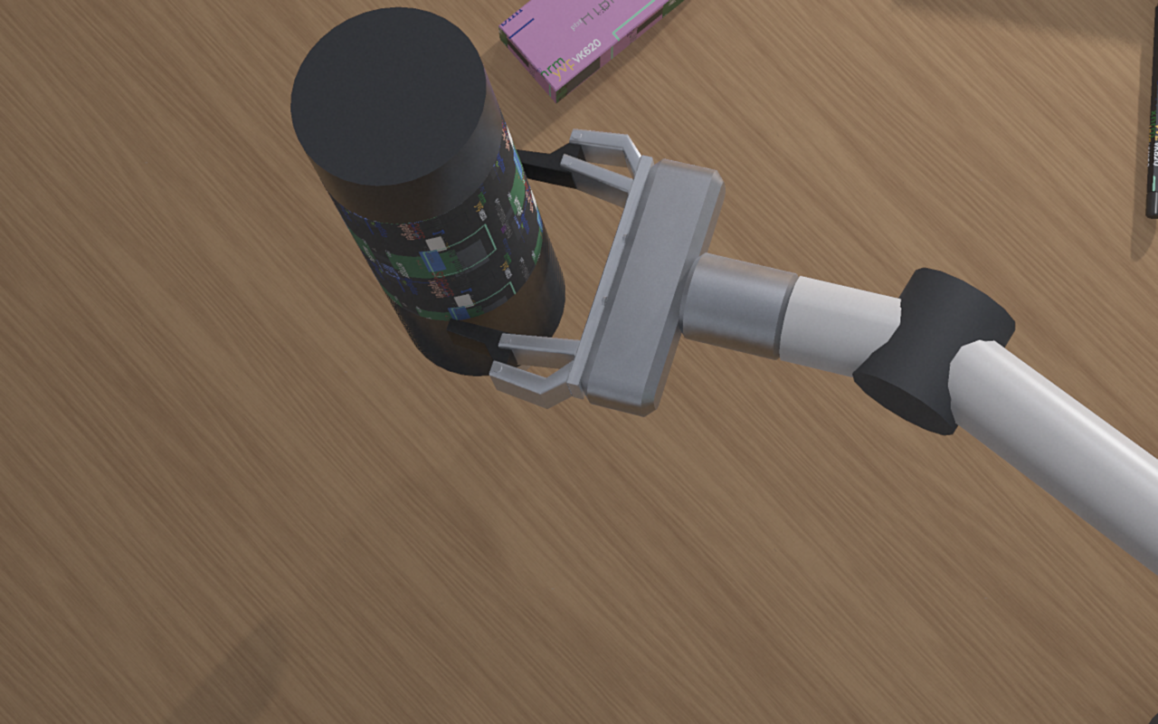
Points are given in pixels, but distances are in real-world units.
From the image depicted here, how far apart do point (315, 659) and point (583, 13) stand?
0.41 metres

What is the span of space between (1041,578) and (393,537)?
37.0cm

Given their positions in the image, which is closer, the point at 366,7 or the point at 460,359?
the point at 460,359

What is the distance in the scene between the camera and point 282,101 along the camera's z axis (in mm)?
1426

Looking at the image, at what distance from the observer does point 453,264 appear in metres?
1.12

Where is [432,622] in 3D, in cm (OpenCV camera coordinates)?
(-8.3, 14.8, 136.6)

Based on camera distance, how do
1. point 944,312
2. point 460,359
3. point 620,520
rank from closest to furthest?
point 944,312 < point 460,359 < point 620,520

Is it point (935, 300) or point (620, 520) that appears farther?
point (620, 520)

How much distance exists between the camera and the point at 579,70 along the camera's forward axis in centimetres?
140.3

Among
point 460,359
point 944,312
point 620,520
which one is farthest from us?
point 620,520

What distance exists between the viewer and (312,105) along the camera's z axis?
1.06m

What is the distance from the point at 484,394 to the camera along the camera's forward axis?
139.1 cm

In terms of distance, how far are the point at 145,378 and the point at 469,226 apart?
36.6cm

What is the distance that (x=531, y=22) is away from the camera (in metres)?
1.41

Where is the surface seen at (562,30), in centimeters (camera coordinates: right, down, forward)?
(-1.0, -19.4, 140.8)

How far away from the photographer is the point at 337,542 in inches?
54.12

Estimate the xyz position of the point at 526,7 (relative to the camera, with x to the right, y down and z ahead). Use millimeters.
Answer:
(-31, -208, 1411)

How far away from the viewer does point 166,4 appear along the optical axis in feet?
4.72

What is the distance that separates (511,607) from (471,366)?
18.7 centimetres

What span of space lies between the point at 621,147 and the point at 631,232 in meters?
0.04

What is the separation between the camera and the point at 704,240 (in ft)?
3.84

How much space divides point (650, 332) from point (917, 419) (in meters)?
0.13
